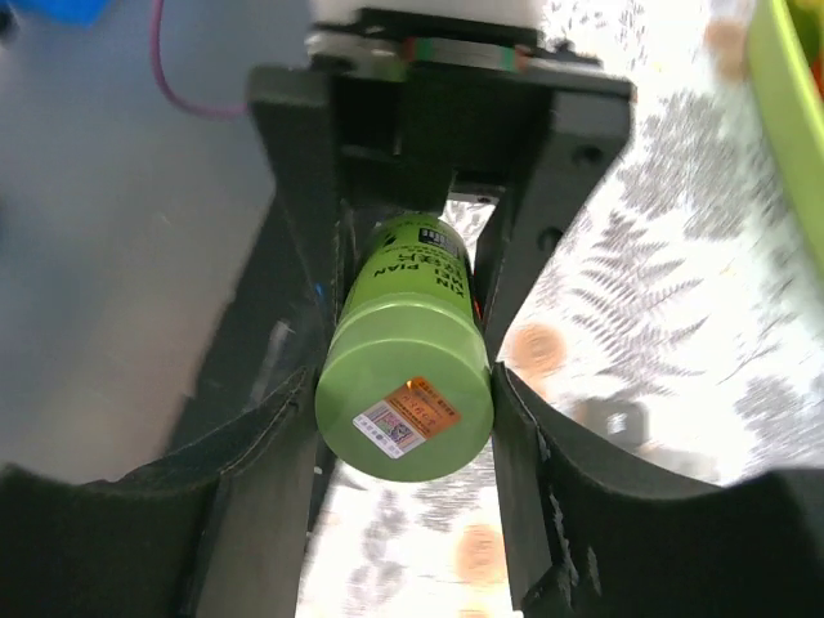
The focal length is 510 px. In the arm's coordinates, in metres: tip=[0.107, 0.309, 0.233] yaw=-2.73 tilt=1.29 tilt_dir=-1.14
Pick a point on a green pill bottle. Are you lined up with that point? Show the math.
Green pill bottle: at (402, 398)
Going straight down, the gripper lands at: (407, 379)
Gap right in the image: about 0.000 m
Gap up in the image: about -0.009 m
Image right, in the arm's axes = (cos(yaw), sin(yaw)) = (cos(-2.73), sin(-2.73)) = (-0.916, -0.400)
Image up, in the arm's axes = (-sin(yaw), cos(yaw)) = (0.400, -0.916)
Move = gap right * image right + gap up * image up = 0.000 * (-0.916, -0.400) + (-0.009) * (0.400, -0.916) = (-0.004, 0.008) m
Goal = tip + move = (0.107, 0.309) + (-0.004, 0.008) = (0.103, 0.317) m
Distance to move = sqrt((-0.004)^2 + 0.008^2) = 0.009 m
Lined up (within 0.02 m)? 0.009 < 0.02, so yes
